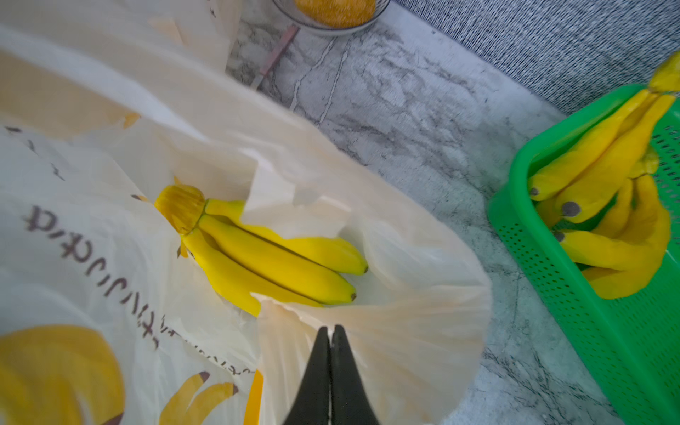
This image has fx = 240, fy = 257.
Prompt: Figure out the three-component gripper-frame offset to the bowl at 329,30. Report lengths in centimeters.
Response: 0.7 centimetres to the left, 15.4 centimetres up and 40.0 centimetres forward.

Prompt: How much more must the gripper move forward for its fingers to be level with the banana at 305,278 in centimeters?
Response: ~10.0 centimetres.

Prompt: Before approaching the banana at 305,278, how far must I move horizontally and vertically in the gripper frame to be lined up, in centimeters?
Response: 2.4 centimetres to the left and 6.0 centimetres down.

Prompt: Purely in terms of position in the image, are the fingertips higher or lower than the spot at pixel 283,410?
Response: Higher.

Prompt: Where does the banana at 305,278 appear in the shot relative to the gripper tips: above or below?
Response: Above.

